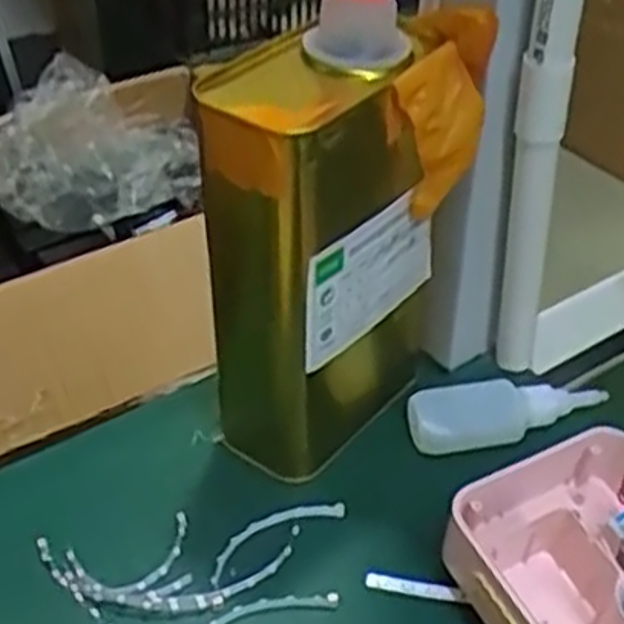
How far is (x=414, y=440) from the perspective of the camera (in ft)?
1.73

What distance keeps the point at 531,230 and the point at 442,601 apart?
0.19 metres

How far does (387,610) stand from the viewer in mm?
466

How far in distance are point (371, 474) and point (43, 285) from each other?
2.601ft

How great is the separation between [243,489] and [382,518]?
74 millimetres

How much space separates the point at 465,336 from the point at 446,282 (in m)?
0.04

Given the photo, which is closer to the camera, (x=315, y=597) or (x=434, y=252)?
(x=315, y=597)

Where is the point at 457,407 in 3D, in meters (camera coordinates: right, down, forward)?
(0.076, 0.050, 0.536)

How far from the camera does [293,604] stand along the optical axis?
46.1 cm

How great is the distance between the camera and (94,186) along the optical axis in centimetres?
136.2

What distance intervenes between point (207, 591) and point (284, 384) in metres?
0.10

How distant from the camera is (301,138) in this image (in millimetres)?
397

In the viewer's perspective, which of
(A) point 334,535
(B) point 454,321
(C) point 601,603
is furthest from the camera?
(B) point 454,321

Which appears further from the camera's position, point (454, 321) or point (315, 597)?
point (454, 321)

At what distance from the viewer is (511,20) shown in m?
0.44

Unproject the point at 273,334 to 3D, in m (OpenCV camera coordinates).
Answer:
(-0.018, 0.011, 0.483)

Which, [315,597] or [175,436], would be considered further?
[175,436]

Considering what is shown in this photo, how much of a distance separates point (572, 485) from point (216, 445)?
183 millimetres

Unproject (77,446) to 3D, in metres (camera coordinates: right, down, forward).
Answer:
(-0.119, 0.069, 0.528)

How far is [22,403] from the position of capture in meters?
1.36

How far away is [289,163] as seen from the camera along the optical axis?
405 millimetres

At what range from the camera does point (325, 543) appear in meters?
0.49

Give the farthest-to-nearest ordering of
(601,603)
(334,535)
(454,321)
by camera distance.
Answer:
(454,321) > (334,535) > (601,603)
